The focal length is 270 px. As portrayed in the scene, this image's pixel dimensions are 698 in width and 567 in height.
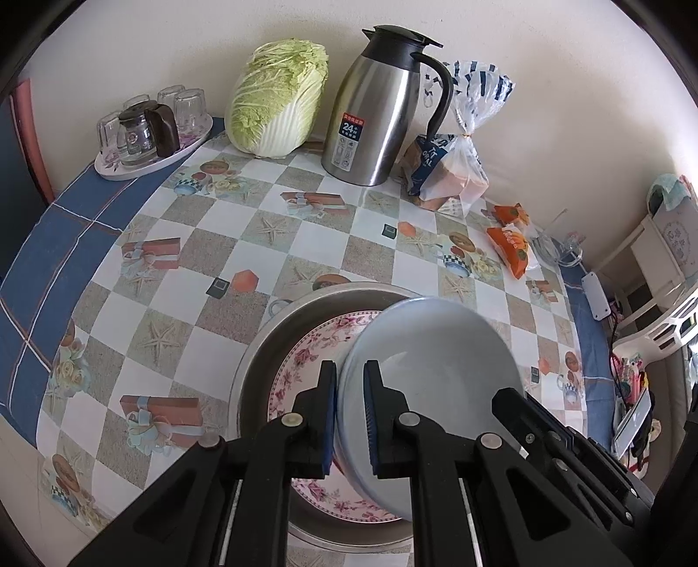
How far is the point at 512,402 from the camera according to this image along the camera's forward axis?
0.118 meters

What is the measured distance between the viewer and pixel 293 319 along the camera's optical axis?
8.11 inches

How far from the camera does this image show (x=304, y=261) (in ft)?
1.031

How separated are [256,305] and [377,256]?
0.167 metres

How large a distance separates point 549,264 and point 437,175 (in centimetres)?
35.4

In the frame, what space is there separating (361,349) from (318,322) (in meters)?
0.092

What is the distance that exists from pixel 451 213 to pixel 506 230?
107mm

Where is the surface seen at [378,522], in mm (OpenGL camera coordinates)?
(23, -169, -150)

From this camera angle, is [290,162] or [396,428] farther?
[290,162]

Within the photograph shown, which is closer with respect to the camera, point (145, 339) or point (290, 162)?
point (145, 339)

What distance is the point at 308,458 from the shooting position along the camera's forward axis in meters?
0.066

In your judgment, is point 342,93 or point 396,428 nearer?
point 396,428

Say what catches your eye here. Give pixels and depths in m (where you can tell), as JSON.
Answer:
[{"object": "bagged bread loaf", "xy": [449, 170], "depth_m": 0.343}, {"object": "cabbage", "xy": [279, 114], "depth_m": 0.308}, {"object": "pink floral plate", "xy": [305, 362], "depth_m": 0.207}, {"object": "steel thermos jug", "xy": [384, 109], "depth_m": 0.310}, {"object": "grey metal basin", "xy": [279, 331], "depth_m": 0.199}, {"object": "white shelf", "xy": [663, 261]}]

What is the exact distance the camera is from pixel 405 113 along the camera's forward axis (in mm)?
324

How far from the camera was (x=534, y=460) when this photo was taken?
3.07 inches

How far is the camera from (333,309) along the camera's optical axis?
0.222m

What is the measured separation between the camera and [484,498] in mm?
50

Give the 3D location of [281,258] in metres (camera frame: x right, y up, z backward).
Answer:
(-0.079, 0.048, -0.308)
